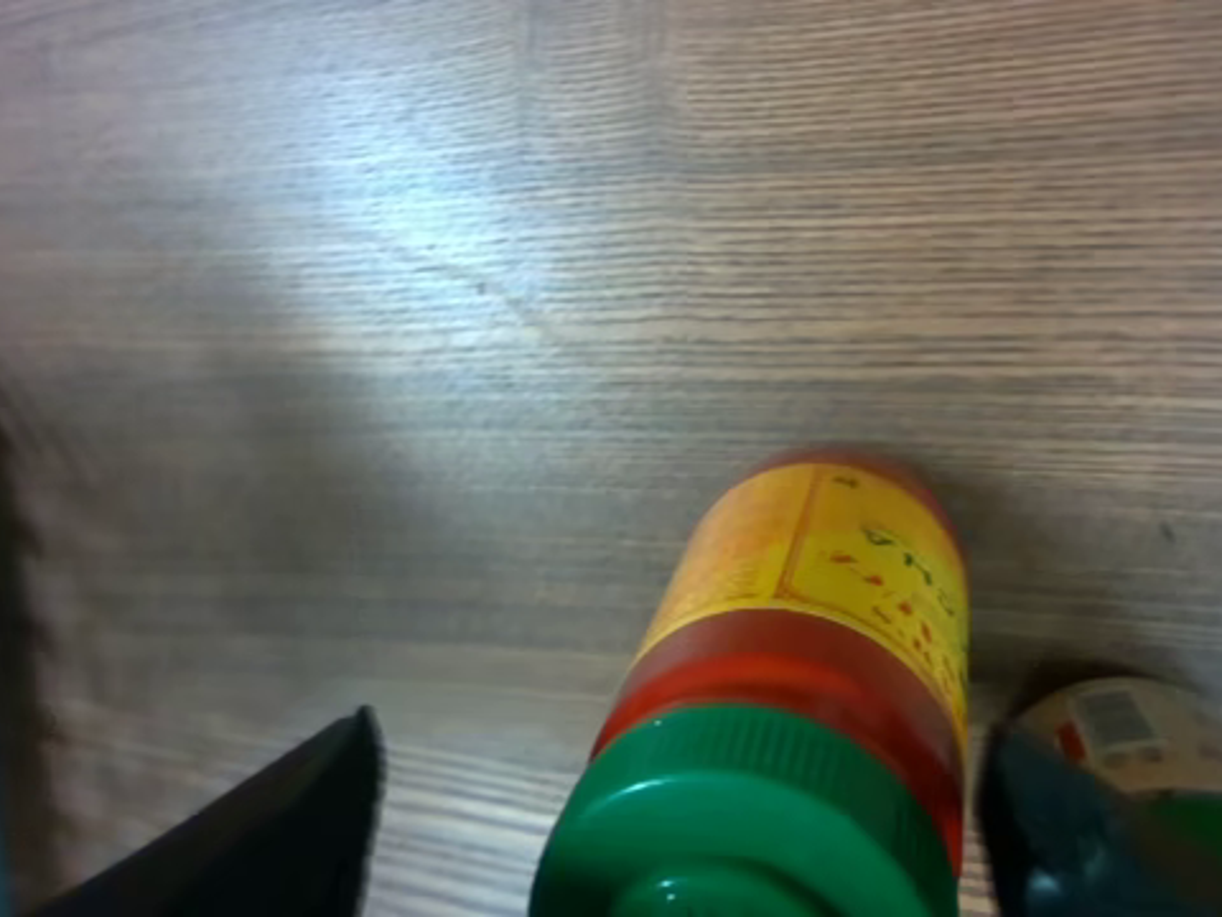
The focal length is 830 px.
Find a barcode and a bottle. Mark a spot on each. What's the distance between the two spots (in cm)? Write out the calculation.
Barcode: at (1113, 724), depth ≈ 18.3 cm
Bottle: at (770, 793), depth ≈ 8.4 cm
Gap in the image plane ≈ 9.1 cm
Depth gap = 18.3 - 8.4 = 9.9 cm
Straight-line distance = sqrt(gap in the image plane^2 + depth gap^2) = sqrt(9.1^2 + 9.9^2) = 13.4 cm
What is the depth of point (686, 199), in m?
0.22
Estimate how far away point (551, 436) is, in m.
0.24
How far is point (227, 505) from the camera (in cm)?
26.7
